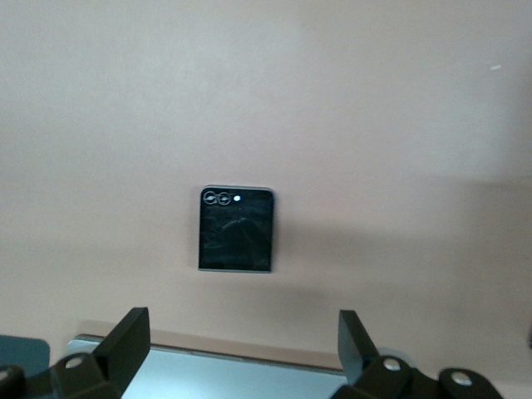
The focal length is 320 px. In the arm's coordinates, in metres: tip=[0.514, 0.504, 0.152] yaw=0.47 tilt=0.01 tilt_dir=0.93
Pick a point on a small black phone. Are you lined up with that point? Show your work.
Small black phone: pixel (236, 229)
Going straight down, the gripper lands at: (253, 244)
Gap right in the image ~ -0.017 m
Gap up in the image ~ 0.014 m
Image right, in the arm's axes = (cos(yaw), sin(yaw)) = (cos(0.47), sin(0.47)) = (0.892, 0.453)
Image up, in the arm's axes = (-sin(yaw), cos(yaw)) = (-0.453, 0.892)
Move = gap right * image right + gap up * image up = -0.017 * (0.892, 0.453) + 0.014 * (-0.453, 0.892) = (-0.022, 0.005) m
New position = tip + move = (0.514, 0.504) + (-0.022, 0.005) = (0.492, 0.509) m
Distance to move = sqrt((-0.022)**2 + 0.005**2) = 0.023 m
Lined up (within 0.02 m)? 0.023 >= 0.02, so no
